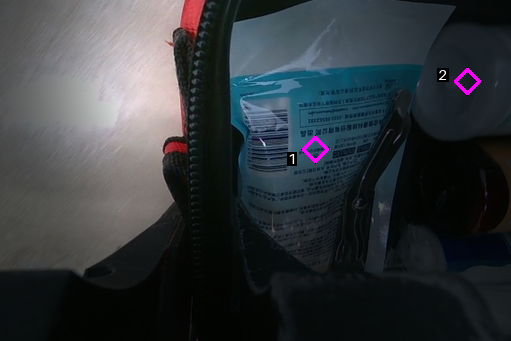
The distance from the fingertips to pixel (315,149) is 48 mm.
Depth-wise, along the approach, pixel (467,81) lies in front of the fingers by 33 mm.
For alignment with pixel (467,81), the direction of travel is right.
